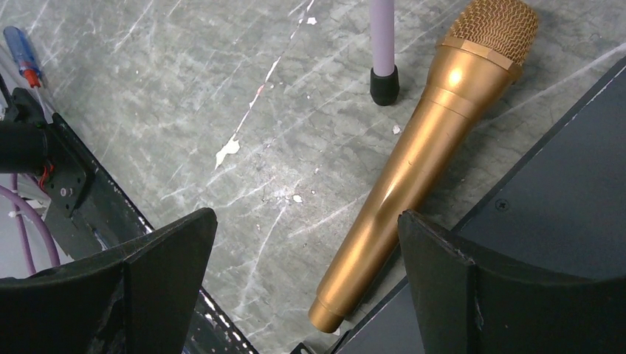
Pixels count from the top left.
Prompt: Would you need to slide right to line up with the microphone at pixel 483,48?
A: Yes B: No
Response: A: Yes

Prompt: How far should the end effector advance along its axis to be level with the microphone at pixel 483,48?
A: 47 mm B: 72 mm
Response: B: 72 mm

